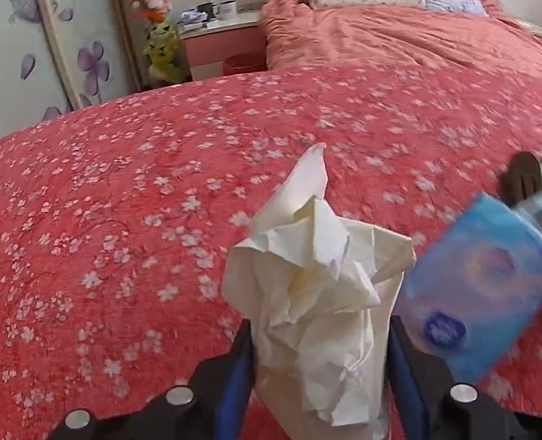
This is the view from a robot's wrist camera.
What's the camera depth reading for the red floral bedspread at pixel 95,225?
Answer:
about 8.6 inches
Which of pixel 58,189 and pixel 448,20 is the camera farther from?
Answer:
pixel 448,20
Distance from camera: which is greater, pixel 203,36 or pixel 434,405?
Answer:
pixel 203,36
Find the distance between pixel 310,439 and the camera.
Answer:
about 3.1 inches
